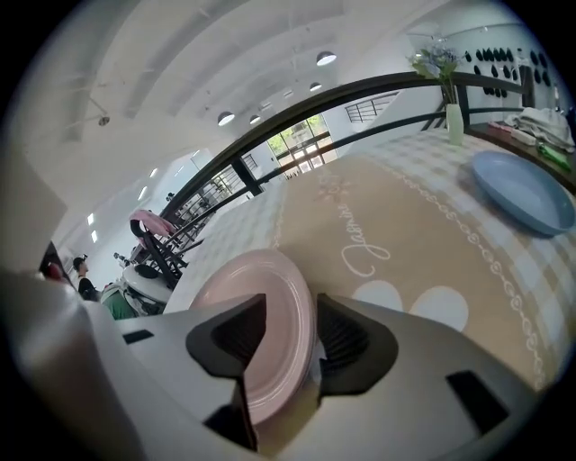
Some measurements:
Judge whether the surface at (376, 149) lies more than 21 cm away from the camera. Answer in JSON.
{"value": true}

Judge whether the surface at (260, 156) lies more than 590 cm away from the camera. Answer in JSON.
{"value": true}

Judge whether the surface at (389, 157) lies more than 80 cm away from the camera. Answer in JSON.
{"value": false}

